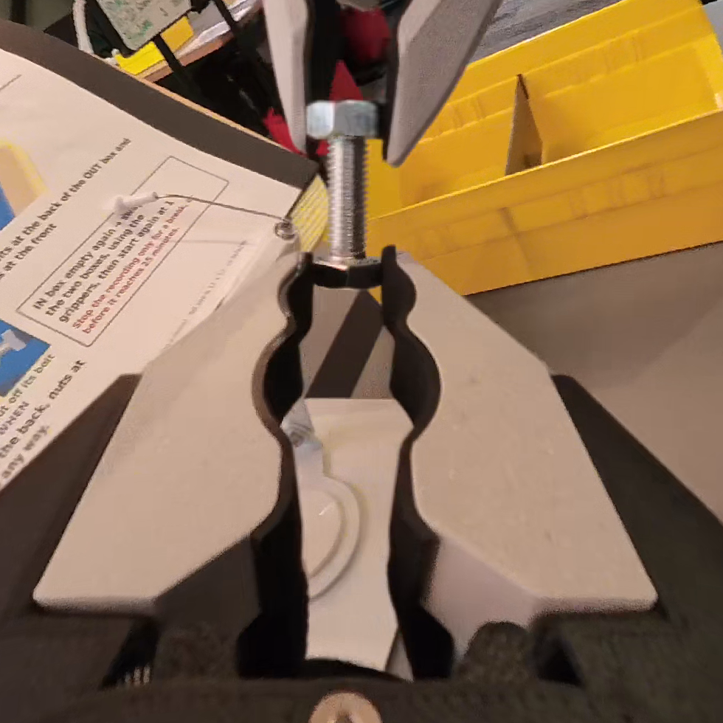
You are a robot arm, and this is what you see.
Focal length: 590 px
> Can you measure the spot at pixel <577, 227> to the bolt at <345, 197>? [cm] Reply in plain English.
That's roughly 31.2 centimeters.
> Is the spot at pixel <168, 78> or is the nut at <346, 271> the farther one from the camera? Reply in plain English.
The more distant is the spot at pixel <168, 78>.
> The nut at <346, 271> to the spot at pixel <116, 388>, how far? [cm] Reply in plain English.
About 6.0 centimeters, straight-line.
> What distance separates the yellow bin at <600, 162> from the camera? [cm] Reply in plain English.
35.6 centimeters or so.
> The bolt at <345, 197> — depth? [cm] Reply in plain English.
13.3 centimeters or so.
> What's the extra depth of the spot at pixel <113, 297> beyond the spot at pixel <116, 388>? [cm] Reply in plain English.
About 19.5 centimeters further away.
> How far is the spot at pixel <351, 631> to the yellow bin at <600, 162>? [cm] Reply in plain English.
Estimated: 31.0 centimeters.
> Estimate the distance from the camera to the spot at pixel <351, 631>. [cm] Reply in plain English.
That's 34.2 centimeters.
